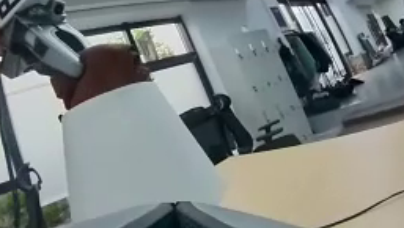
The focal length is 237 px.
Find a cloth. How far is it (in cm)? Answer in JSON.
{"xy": [101, 71], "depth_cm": 30.1}
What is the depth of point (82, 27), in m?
2.831
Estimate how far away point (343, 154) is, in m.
0.650
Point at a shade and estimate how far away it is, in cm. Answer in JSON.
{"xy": [134, 146], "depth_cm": 25.3}
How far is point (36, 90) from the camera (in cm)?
247.4
